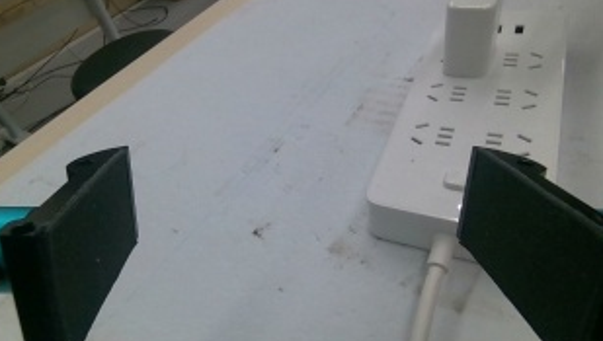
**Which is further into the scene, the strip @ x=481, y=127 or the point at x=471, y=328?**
The strip @ x=481, y=127

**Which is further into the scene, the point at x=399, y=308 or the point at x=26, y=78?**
The point at x=26, y=78

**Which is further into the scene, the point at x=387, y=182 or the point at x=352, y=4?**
The point at x=352, y=4

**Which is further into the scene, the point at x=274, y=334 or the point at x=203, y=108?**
The point at x=203, y=108

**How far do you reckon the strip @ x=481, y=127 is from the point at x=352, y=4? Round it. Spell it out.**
Twenty-seven centimetres

